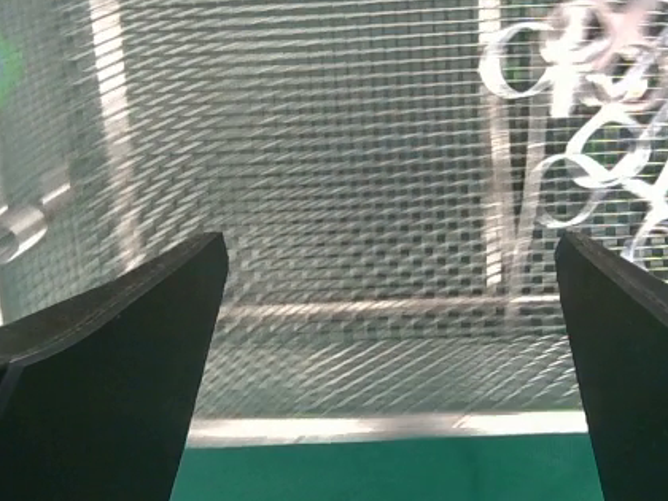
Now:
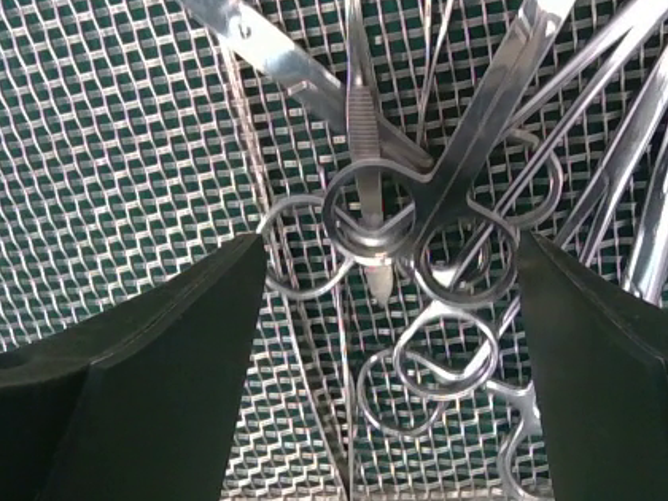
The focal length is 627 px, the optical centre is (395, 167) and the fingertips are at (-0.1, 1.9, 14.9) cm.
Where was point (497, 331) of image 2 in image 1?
[642, 136]
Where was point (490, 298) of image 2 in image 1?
[647, 103]
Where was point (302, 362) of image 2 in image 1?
[496, 154]
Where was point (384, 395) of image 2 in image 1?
[551, 187]
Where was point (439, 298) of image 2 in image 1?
[608, 104]
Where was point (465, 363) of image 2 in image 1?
[615, 162]
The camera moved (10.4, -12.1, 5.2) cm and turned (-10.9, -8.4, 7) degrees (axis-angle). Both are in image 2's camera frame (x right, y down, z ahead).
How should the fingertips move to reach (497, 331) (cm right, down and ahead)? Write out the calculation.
Same point in image 1: (642, 136)
Lens distortion: small
Corrected for the turn = (642, 136) rotated by (10.9, 8.4, -7) degrees = (752, -33)
Shift in y = -33 - 331 = -364 px
Pixels from centre = -33 - 167 = -200 px
Depth = (focal length · move down - pixels from centre · move ahead) / shift = (627 · (-12.1) - (-200) · 5.2) / (-364) = (-7586.7 - (-1040)) / (-364) = -6546.7 / (-364) = 18.0 cm
Right of the camera = (x - centre x) · depth / focal length = (497 - 395) · 18.0 / 627 = 2.9 cm
Down from the camera = (y - centre y) · depth / focal length = (331 - 167) · 18.0 / 627 = 4.7 cm
Offset = (right, down, depth) - fingertips = (2.9, 4.7, 18.0) - (-0.1, 1.9, 14.9) = (3.0, 2.8, 3.1) cm
Would closing now pinch that exact spot? no
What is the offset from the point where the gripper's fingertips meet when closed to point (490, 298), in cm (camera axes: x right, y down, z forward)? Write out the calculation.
Same point in image 1: (647, 103)
Lens distortion: small
Corrected for the turn = (647, 103) rotated by (10.9, 8.4, -7) degrees = (757, -72)
Shift in y = -72 - 298 = -370 px
Pixels from centre = -72 - 167 = -239 px
Depth = (focal length · move down - pixels from centre · move ahead) / shift = (627 · (-12.1) - (-239) · 5.2) / (-370) = (-7586.7 - (-1242.8)) / (-370) = -6343.9 / (-370) = 17.1 cm
Right of the camera = (x - centre x) · depth / focal length = (490 - 395) · 17.1 / 627 = 2.6 cm
Down from the camera = (y - centre y) · depth / focal length = (298 - 167) · 17.1 / 627 = 3.6 cm
Offset = (right, down, depth) - fingertips = (2.6, 3.6, 17.1) - (-0.1, 1.9, 14.9) = (2.7, 1.7, 2.2) cm
Would closing now pinch that exact spot? no
